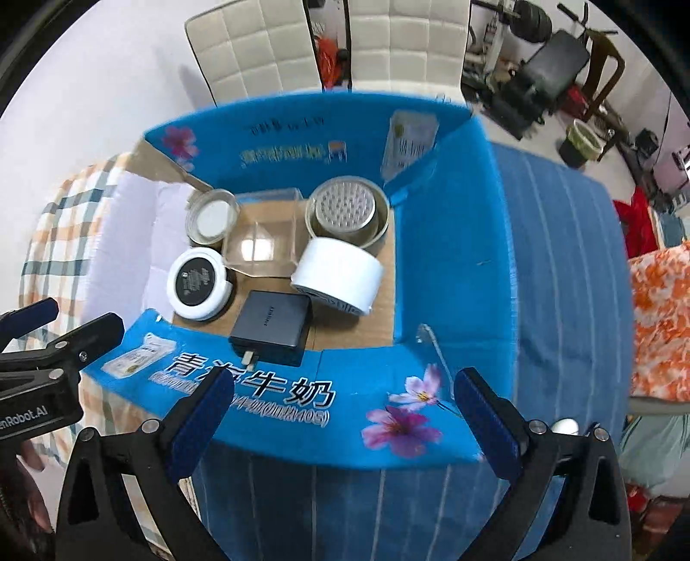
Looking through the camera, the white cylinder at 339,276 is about 16cm away.
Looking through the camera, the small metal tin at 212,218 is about 23cm away.
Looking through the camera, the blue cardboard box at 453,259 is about 17cm away.
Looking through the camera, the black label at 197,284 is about 21cm away.
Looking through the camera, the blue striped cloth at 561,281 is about 22cm away.
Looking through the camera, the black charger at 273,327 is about 18cm away.
